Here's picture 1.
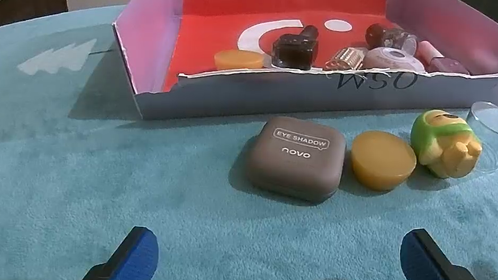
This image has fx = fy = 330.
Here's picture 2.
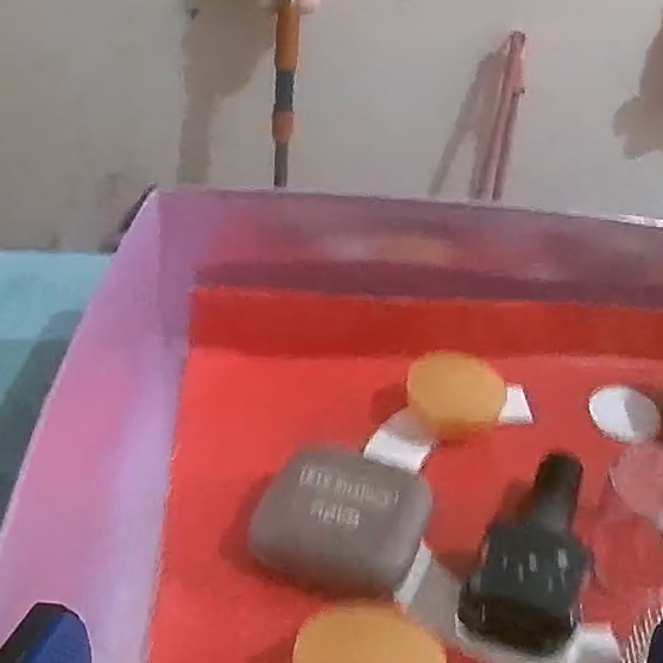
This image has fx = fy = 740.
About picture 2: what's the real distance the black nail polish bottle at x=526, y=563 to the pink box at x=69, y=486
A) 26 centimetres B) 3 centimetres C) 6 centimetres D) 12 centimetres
D)
